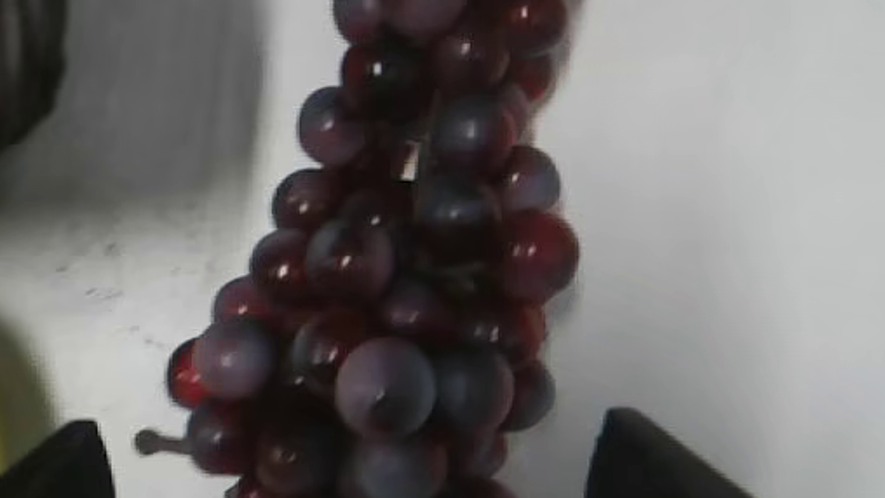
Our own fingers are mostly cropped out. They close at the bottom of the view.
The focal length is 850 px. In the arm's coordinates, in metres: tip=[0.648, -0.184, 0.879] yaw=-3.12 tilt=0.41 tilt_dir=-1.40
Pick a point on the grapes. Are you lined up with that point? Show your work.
Grapes: pixel (398, 323)
Where the gripper would land: (366, 446)
Gap right in the image ≈ 0.006 m
Gap up in the image ≈ 0.021 m
Image right, in the arm's axes = (cos(yaw), sin(yaw)) = (cos(-3.12), sin(-3.12)) = (-1.000, -0.022)
Image up, in the arm's axes = (-sin(yaw), cos(yaw)) = (0.022, -1.000)
Move = gap right × image right + gap up × image up = 0.006 × (-1.000, -0.022) + 0.021 × (0.022, -1.000) = (-0.006, -0.021) m
New position = tip + move = (0.648, -0.184) + (-0.006, -0.021) = (0.642, -0.205) m
Length of the move = √((-0.006)² + (-0.021)²) = 0.022 m
Lined up (within 0.02 m)? 0.022 ≥ 0.02, so no
